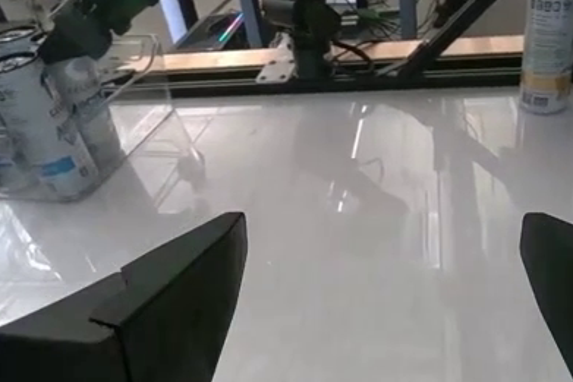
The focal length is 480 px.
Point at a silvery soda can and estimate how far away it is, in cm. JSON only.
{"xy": [32, 107], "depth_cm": 47.7}
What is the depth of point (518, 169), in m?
0.491
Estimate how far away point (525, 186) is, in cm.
46.8
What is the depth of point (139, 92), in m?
0.746
